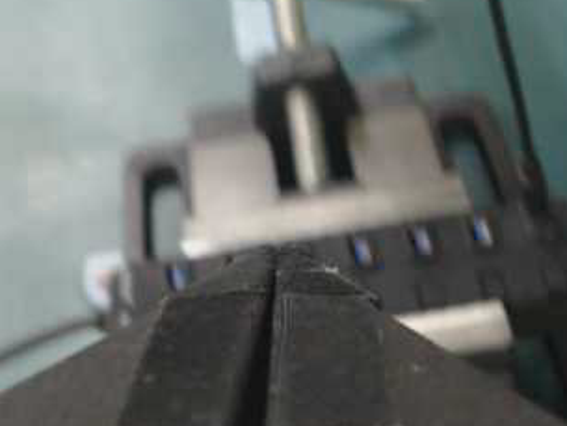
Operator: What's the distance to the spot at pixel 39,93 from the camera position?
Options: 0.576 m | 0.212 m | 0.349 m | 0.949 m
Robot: 0.576 m
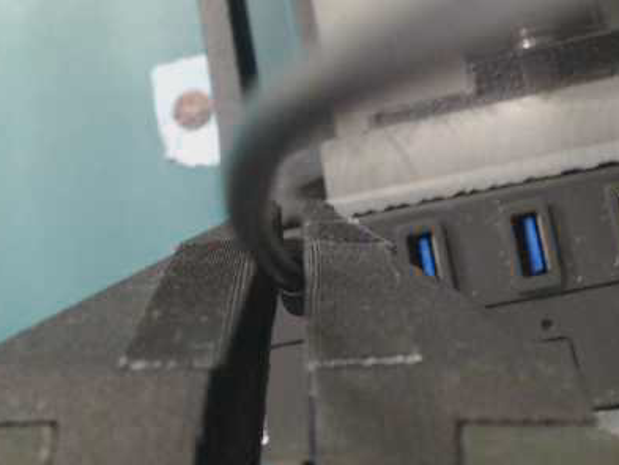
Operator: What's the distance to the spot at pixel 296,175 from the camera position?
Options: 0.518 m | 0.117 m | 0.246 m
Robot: 0.246 m
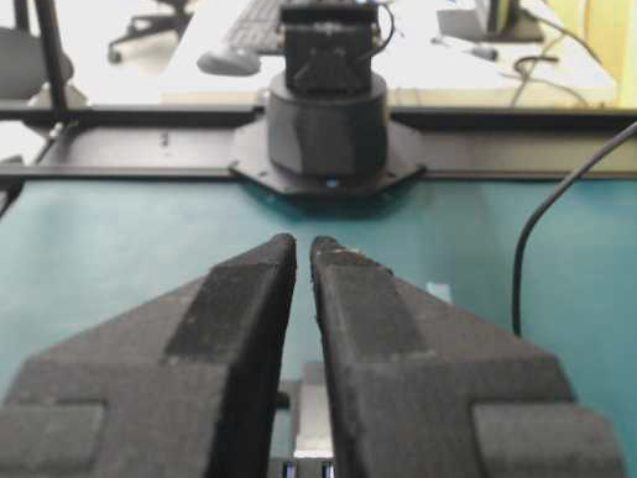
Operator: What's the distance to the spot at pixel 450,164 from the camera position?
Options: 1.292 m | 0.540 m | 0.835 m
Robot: 0.835 m
